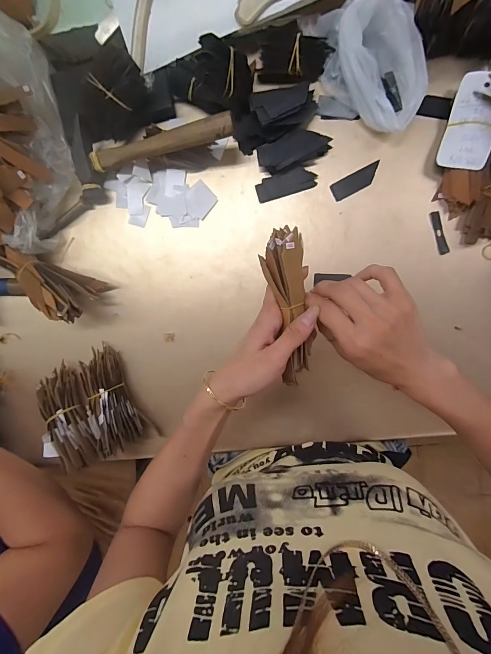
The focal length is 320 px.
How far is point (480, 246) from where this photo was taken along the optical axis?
0.395m

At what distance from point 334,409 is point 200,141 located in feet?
1.219

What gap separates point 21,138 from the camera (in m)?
0.390

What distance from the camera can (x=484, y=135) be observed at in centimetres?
36.3

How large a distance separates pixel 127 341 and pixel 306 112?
0.375 m

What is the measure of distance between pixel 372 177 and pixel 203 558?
1.431ft

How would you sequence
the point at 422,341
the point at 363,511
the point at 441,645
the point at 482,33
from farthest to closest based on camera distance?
the point at 482,33, the point at 422,341, the point at 363,511, the point at 441,645

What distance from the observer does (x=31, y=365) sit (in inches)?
18.49

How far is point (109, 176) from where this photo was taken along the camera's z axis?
431 mm

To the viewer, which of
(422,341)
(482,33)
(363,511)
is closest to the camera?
(363,511)

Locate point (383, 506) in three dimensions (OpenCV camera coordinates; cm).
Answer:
(10.5, 13.7, 24.5)

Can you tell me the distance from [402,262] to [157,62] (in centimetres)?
39.0

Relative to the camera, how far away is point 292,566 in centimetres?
21.5

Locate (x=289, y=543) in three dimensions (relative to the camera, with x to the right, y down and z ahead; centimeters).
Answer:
(3.2, 15.5, 23.0)

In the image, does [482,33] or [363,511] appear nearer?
[363,511]

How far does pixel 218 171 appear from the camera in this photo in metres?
0.421

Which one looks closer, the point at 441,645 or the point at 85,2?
the point at 441,645

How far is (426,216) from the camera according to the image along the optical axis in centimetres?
40.2

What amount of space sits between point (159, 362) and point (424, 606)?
0.366 meters

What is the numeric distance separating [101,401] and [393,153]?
1.588 ft

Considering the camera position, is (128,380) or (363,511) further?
(128,380)

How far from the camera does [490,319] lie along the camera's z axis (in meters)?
0.404

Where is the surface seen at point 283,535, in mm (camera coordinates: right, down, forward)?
(28, 153, 236)
